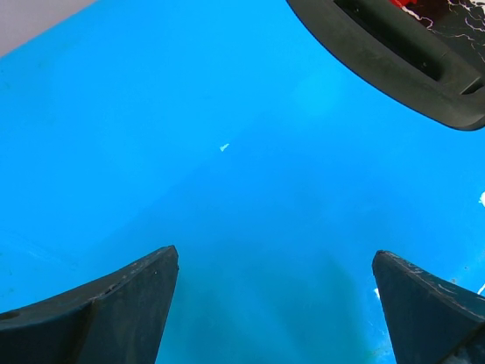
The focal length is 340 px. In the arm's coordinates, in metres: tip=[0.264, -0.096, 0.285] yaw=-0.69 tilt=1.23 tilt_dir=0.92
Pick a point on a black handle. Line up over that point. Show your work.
Black handle: at (418, 81)
Going straight down, the gripper lands at: (286, 277)
Error right in the picture ≈ 0.091 m
Error up in the picture ≈ 0.133 m
Picture right, in the arm's axes = (cos(yaw), sin(yaw)) = (cos(-0.69), sin(-0.69)) = (0.771, -0.637)
Picture up, in the arm's axes = (-sin(yaw), cos(yaw)) = (0.637, 0.771)
Move = error right × picture right + error up × picture up = 0.091 × (0.771, -0.637) + 0.133 × (0.637, 0.771) = (0.155, 0.045) m
New position = tip + move = (0.264, -0.096) + (0.155, 0.045) = (0.419, -0.051) m
Length of the move = √(0.155² + 0.045²) = 0.161 m
Lined up before moving (within 0.02 m)? 0.161 ≥ 0.02, so no
